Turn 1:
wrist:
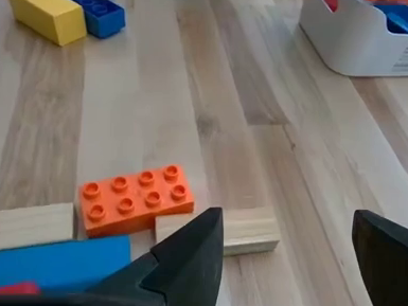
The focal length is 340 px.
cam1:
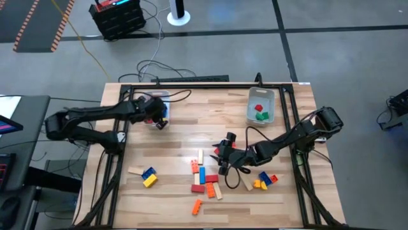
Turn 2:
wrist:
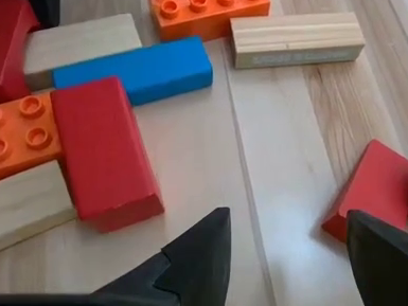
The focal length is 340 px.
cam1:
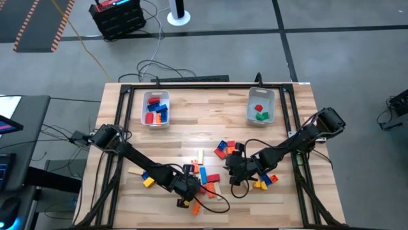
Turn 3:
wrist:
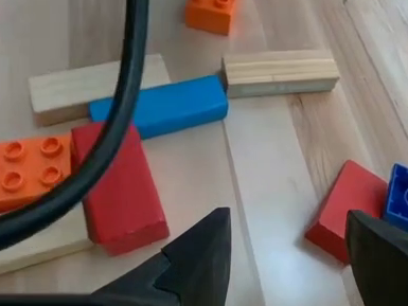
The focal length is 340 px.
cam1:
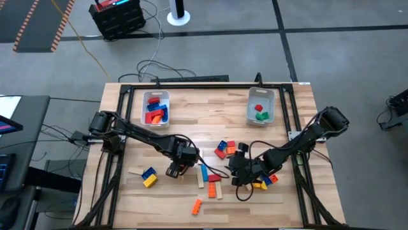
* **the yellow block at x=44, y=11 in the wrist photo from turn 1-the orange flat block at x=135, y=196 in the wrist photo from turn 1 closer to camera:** orange flat block
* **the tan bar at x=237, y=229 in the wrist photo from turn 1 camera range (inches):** 8.4
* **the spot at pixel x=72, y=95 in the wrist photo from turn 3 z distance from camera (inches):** 8.1
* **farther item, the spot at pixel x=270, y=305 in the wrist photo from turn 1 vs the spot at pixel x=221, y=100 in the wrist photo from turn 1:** spot at pixel x=221, y=100 in the wrist photo from turn 1
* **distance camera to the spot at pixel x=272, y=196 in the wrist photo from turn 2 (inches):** 6.6
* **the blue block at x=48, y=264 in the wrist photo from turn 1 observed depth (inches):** 7.5
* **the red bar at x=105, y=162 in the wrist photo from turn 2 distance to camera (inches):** 5.7
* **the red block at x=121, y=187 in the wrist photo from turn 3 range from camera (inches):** 6.4
